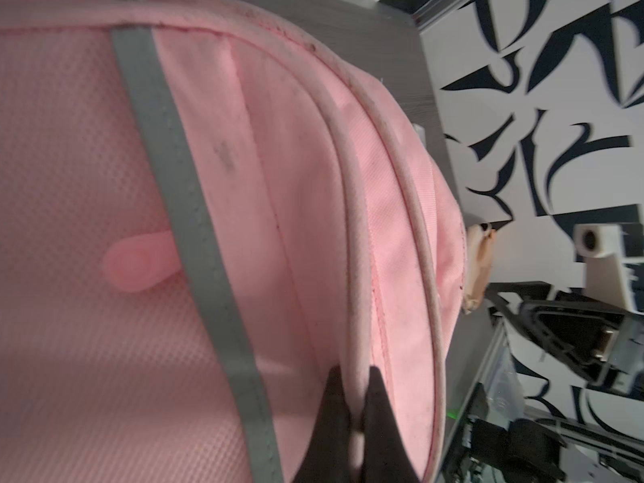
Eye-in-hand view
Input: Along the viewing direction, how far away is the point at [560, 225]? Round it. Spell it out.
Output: fifty-three centimetres
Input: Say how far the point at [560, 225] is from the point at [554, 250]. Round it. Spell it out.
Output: six centimetres
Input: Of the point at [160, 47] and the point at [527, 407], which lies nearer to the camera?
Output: the point at [160, 47]
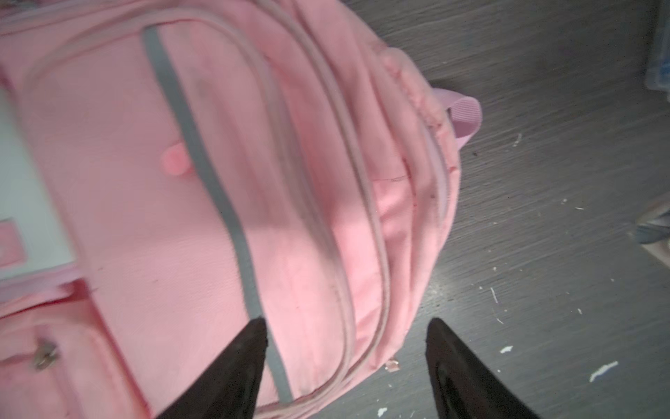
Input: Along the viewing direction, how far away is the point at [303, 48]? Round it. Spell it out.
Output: thirteen centimetres
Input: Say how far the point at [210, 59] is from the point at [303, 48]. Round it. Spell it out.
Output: five centimetres
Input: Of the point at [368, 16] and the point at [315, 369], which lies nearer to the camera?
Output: the point at [315, 369]
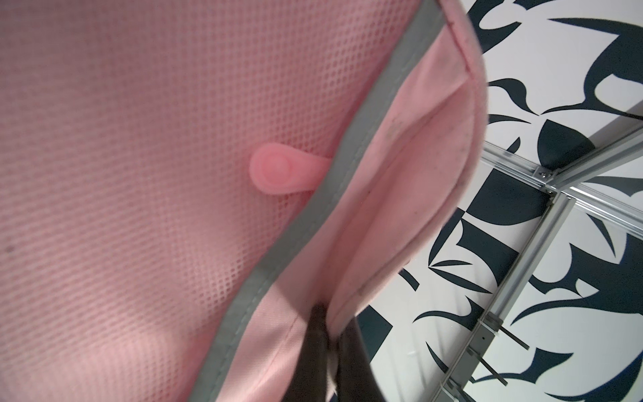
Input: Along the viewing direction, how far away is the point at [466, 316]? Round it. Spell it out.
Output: fifty-two centimetres
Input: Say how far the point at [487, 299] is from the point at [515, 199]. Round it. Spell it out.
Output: twenty-three centimetres
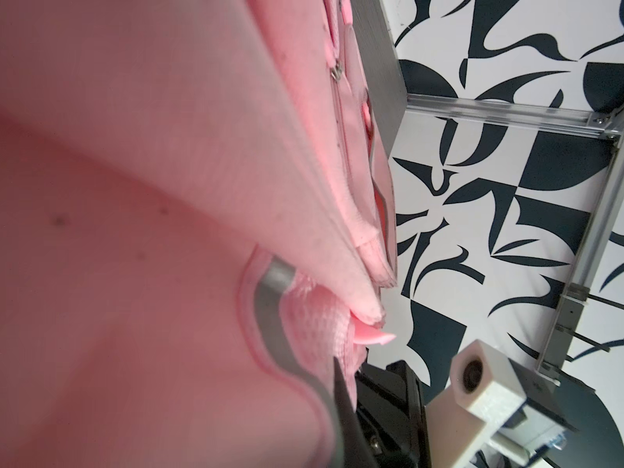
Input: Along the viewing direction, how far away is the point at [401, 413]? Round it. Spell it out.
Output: eighteen centimetres
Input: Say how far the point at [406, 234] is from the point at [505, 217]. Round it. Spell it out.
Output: twenty-two centimetres
